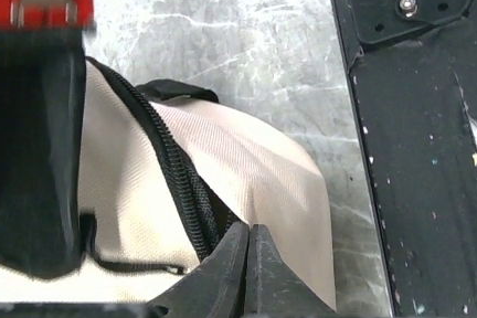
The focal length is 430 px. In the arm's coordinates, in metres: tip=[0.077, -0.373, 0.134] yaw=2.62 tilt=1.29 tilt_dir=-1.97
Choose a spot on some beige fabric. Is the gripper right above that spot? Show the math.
Beige fabric: pixel (135, 226)
Going straight down, the gripper lands at: (340, 285)
Error right in the image ≈ -0.046 m
Error up in the image ≈ 0.005 m
Image right, in the arm's axes = (cos(yaw), sin(yaw)) = (cos(2.62), sin(2.62)) = (-0.867, 0.498)
Image up, in the arm's axes = (-sin(yaw), cos(yaw)) = (-0.498, -0.867)
Move = error right × image right + error up × image up = -0.046 × (-0.867, 0.498) + 0.005 × (-0.498, -0.867) = (0.037, -0.027) m
New position = tip + move = (0.077, -0.373) + (0.037, -0.027) = (0.114, -0.400) m
Distance to move = √(0.037² + (-0.027)²) = 0.046 m
Lined up (within 0.02 m)? 0.046 ≥ 0.02, so no
